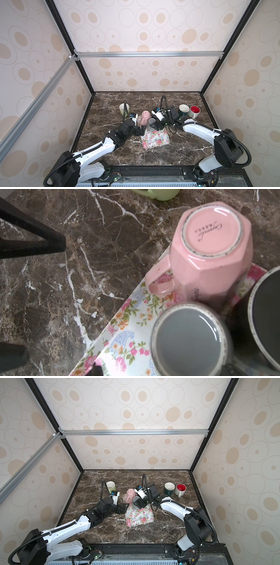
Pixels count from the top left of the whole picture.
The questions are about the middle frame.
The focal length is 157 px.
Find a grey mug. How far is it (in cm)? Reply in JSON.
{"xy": [189, 348], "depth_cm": 11.1}
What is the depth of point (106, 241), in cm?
29.5
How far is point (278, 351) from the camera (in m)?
0.103
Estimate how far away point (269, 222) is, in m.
0.239
